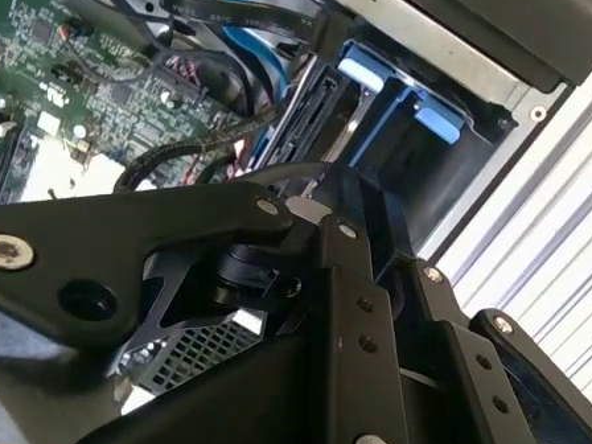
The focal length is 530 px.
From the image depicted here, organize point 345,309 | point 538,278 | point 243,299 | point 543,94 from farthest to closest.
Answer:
point 538,278 → point 543,94 → point 243,299 → point 345,309

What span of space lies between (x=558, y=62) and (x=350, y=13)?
6.5 cm

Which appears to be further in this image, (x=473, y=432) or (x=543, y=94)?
(x=543, y=94)

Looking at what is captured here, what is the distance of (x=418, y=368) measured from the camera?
10.3 centimetres

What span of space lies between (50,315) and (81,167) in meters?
0.319

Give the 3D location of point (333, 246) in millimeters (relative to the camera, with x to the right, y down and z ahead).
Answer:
(9, 5, 116)

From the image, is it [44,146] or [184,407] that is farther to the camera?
[44,146]

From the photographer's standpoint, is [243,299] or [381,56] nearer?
[243,299]

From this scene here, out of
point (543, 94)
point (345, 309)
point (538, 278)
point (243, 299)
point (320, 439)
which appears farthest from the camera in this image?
point (538, 278)

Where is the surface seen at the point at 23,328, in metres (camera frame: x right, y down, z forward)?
(-0.034, 0.013, 0.068)

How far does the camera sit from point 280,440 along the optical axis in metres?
0.072

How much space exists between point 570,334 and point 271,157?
288 mm

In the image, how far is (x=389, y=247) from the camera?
0.137 meters

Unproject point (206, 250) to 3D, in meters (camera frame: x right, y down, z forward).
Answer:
(-0.017, 0.005, 0.103)

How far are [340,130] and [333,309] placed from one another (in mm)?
113

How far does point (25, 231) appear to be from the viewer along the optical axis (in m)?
0.080

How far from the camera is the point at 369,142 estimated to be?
22.4 cm

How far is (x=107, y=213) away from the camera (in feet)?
0.300

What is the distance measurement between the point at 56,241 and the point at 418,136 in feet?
0.568

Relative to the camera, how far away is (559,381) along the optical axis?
104mm

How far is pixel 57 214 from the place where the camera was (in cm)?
8.6

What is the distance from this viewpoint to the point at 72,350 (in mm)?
69

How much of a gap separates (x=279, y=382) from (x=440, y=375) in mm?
32
